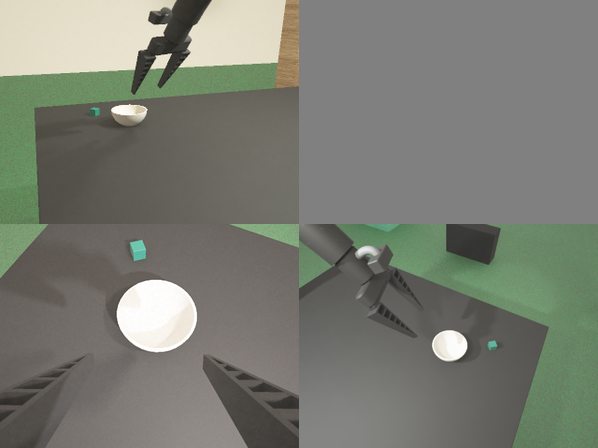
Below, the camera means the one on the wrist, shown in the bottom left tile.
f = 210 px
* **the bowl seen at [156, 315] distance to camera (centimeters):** 30.4
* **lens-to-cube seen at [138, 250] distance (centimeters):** 32.8
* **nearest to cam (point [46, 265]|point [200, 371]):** point [200, 371]
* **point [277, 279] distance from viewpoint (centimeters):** 34.1
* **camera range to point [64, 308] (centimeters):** 30.9
